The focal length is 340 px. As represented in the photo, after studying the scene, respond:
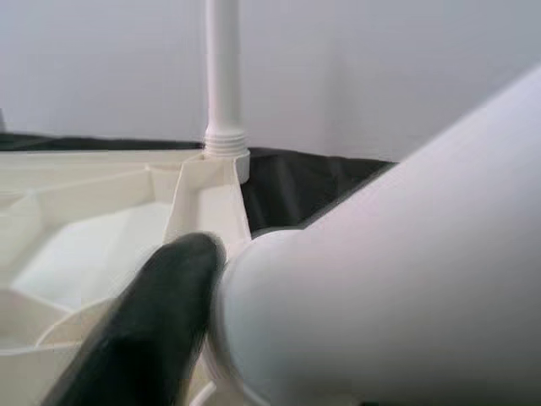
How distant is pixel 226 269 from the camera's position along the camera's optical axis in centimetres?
7.8

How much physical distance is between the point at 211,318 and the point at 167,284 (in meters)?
0.012

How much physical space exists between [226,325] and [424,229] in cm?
4.3

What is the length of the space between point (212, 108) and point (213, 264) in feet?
0.999

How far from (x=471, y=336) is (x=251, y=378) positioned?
0.042 m

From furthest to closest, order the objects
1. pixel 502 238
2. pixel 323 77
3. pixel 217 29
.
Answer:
pixel 323 77
pixel 217 29
pixel 502 238

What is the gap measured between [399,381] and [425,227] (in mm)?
35

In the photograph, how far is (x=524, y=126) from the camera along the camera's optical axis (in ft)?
0.157

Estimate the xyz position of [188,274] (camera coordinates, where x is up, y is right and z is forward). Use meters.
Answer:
(-0.015, -0.017, 0.070)

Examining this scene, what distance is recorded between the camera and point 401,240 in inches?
2.58

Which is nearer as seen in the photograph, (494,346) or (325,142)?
(494,346)

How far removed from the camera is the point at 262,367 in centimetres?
6.8

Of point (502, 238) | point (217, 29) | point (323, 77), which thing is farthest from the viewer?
point (323, 77)

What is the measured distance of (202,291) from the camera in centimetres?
6.9

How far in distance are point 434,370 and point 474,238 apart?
3.0 centimetres

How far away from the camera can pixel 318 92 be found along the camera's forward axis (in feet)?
1.750

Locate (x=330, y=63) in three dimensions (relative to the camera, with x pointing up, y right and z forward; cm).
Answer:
(20.6, 9.0, 51.6)

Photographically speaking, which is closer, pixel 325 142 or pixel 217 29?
pixel 217 29

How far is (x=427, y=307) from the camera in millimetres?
63

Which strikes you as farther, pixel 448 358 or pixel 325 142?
pixel 325 142

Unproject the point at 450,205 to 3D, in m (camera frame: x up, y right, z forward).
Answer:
(-0.001, 0.031, 0.060)

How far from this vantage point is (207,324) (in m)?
0.068

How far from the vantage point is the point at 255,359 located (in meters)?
0.068
